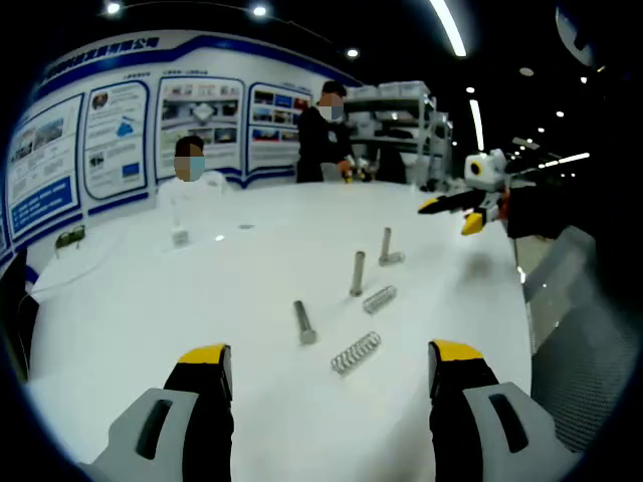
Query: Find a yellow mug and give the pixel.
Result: I don't see any yellow mug in this image.
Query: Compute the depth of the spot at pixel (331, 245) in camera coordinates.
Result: approximately 0.411 metres
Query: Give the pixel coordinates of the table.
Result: (271, 271)
